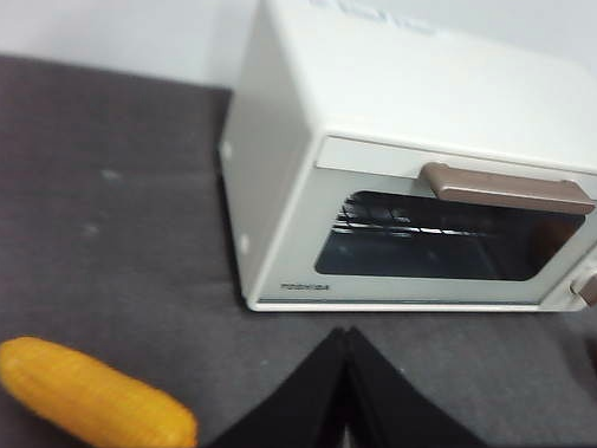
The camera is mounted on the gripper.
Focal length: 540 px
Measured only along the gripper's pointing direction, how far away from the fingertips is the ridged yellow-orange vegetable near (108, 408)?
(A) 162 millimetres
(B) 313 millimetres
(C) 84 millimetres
A
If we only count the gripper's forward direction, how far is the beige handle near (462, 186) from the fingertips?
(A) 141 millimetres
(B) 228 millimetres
B
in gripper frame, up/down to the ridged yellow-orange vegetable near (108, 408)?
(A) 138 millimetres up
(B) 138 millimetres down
B
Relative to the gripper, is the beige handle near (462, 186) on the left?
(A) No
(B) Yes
A
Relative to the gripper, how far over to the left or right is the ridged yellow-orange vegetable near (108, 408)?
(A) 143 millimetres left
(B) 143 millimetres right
A
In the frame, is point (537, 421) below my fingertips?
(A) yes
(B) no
A
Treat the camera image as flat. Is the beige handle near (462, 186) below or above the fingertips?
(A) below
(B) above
B
